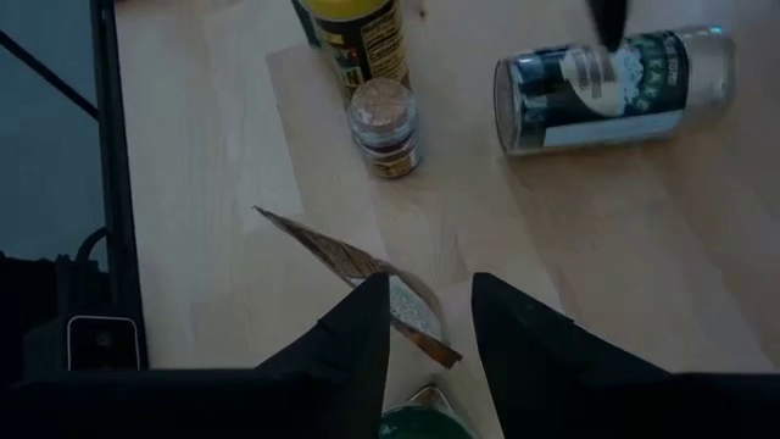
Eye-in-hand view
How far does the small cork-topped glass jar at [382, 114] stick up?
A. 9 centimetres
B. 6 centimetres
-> B. 6 centimetres
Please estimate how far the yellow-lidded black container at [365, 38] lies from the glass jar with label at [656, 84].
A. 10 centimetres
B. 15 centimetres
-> B. 15 centimetres
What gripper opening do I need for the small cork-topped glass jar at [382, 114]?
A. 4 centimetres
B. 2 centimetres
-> A. 4 centimetres
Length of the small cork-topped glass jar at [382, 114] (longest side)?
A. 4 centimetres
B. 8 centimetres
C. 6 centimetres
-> C. 6 centimetres
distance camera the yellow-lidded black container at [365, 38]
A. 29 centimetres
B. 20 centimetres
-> B. 20 centimetres
